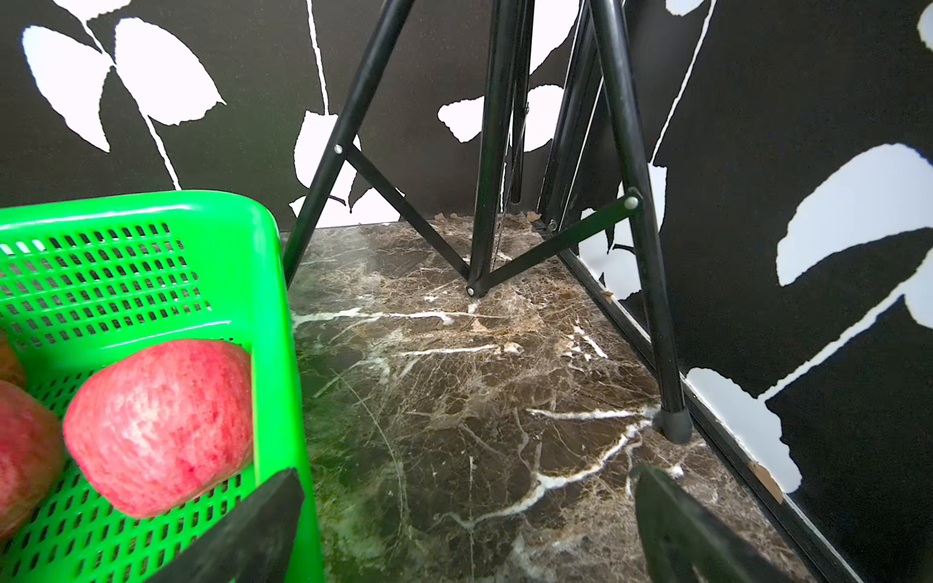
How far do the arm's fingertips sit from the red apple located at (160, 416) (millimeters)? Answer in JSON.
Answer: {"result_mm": 142}
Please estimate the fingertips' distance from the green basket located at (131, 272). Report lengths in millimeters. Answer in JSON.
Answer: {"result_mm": 286}
